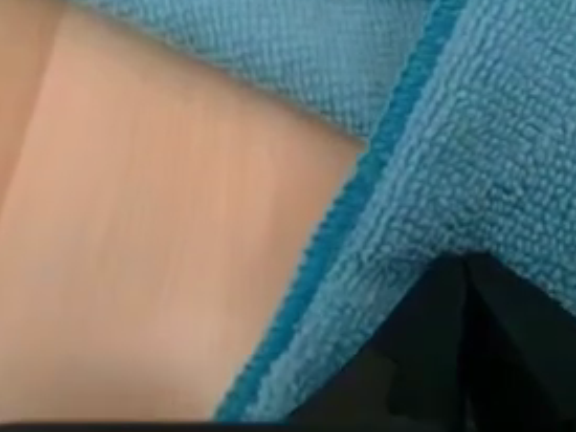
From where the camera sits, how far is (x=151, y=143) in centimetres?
10.9

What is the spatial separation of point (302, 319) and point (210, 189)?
1.01 inches

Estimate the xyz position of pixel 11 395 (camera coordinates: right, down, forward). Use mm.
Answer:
(-40, 26, 108)

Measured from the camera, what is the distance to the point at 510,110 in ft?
0.306

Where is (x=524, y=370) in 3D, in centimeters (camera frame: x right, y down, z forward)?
(2.4, 1.6, 6.8)

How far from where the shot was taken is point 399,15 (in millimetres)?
101

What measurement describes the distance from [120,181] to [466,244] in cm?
5.3

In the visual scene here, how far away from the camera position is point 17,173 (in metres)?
0.111

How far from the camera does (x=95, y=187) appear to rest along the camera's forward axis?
10.9 cm

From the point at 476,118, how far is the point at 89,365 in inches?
2.65

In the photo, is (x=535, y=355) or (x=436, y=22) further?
(x=436, y=22)

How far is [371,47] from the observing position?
0.101m

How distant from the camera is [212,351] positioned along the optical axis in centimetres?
10.5

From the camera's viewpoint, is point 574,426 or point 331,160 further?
point 331,160

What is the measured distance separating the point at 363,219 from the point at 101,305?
42mm

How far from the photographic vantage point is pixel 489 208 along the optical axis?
9.5cm

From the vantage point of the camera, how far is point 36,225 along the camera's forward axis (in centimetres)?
11.0

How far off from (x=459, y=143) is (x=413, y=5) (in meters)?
0.024

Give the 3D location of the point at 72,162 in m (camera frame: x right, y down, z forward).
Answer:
(-0.032, -0.008, 0.110)

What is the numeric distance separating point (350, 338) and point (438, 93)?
36mm
